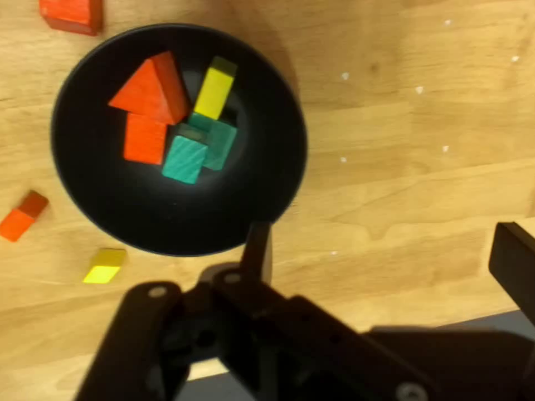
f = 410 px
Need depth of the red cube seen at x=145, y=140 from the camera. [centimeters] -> 29.8 centimeters
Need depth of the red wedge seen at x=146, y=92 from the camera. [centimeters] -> 27.7 centimeters
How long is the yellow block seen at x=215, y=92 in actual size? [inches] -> 1.7 inches
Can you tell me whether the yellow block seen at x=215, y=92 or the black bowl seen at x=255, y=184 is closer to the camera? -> the yellow block
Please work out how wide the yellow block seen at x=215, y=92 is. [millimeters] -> 19 millimeters
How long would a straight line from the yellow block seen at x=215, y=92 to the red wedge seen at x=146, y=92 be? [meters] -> 0.047 meters
